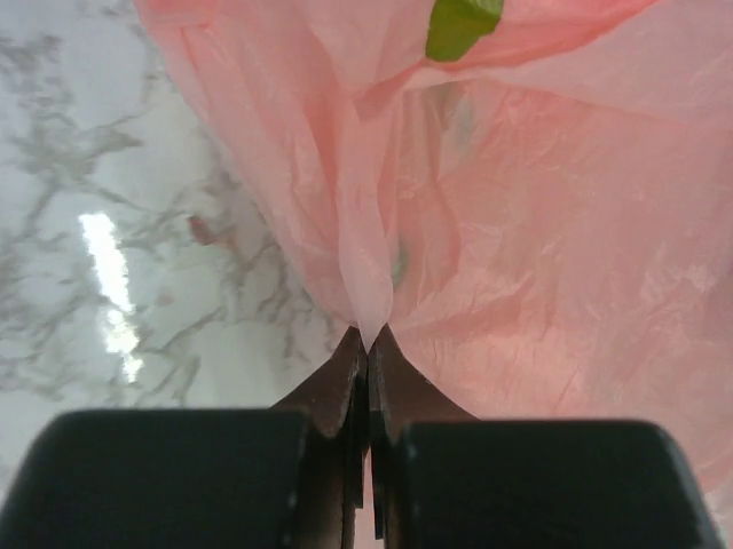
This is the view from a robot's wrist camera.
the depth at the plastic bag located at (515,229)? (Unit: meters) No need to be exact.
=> around 0.19 meters
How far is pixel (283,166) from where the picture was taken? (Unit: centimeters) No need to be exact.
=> around 16 centimeters
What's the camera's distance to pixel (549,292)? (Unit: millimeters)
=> around 199 millimeters
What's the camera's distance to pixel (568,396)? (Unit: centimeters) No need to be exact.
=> around 21 centimeters
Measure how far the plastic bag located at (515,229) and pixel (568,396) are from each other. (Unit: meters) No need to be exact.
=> around 0.09 meters
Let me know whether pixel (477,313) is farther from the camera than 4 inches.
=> yes
